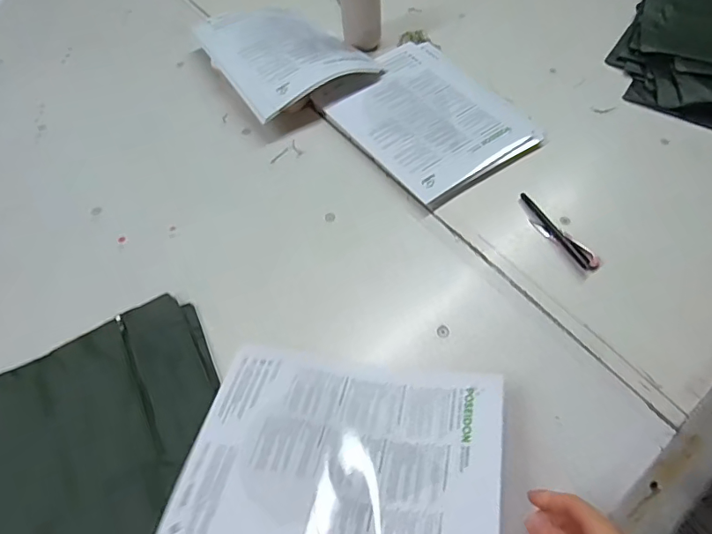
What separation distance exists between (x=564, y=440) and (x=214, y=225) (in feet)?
1.654

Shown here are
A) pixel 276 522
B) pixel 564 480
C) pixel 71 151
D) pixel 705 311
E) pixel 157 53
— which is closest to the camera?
pixel 276 522

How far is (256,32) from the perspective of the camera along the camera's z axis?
2.702ft

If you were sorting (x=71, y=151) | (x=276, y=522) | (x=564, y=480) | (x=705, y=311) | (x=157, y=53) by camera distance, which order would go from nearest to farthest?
(x=276, y=522) → (x=564, y=480) → (x=705, y=311) → (x=71, y=151) → (x=157, y=53)

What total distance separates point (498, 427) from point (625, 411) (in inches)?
6.41

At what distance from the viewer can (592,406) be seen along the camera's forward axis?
516 mm

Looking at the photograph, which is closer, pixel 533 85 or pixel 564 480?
pixel 564 480

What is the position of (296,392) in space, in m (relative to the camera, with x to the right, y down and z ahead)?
(-0.059, 0.127, 0.512)

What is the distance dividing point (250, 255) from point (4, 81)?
1.963 ft

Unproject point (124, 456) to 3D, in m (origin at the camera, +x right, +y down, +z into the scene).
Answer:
(-0.233, 0.191, 0.527)

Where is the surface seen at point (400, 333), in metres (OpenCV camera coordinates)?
(0.054, 0.078, 0.582)

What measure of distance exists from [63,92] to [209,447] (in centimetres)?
69.8

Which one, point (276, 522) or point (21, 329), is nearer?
point (276, 522)

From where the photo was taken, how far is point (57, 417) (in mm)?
551

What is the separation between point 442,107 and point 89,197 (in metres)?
0.531

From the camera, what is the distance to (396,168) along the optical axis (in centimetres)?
68.7

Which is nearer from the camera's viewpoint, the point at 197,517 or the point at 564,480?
the point at 197,517

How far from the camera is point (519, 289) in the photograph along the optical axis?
59.3 cm

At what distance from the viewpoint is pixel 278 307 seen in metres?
0.613

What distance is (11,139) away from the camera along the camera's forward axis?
31.75 inches

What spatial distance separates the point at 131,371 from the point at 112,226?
0.230m

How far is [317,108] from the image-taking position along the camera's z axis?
2.577 feet

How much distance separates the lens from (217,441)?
18.85 inches
